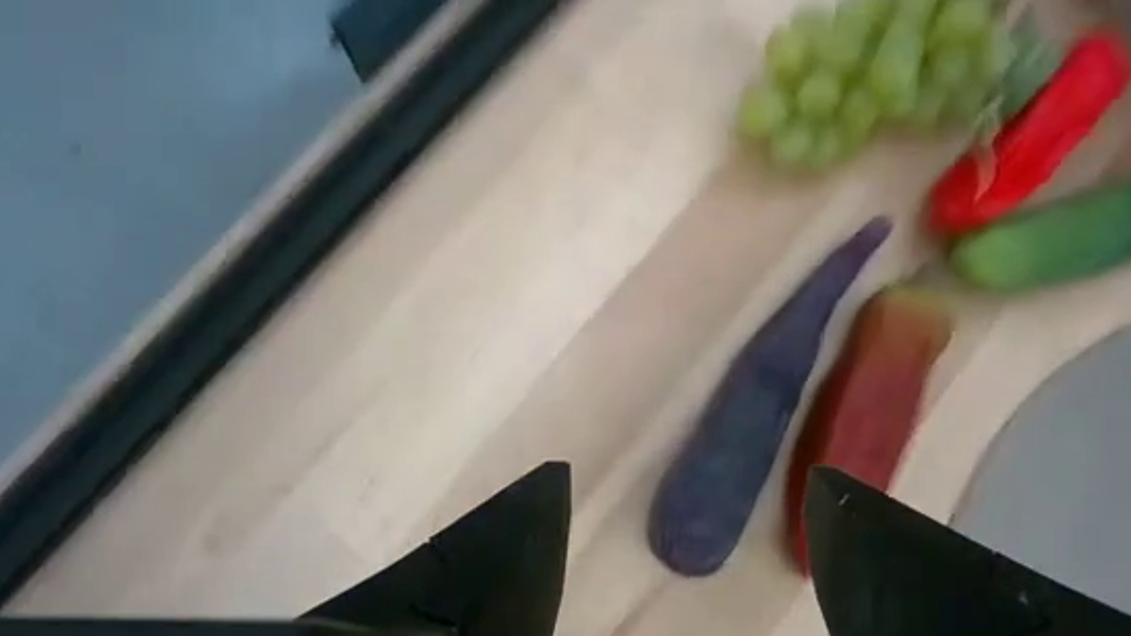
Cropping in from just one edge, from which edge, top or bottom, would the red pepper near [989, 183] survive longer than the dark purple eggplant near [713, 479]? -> Bottom
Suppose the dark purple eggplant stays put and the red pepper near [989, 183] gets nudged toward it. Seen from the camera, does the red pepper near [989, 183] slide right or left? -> Left
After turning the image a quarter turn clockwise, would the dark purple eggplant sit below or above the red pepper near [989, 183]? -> Above
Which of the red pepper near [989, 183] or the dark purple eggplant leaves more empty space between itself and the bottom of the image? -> The red pepper
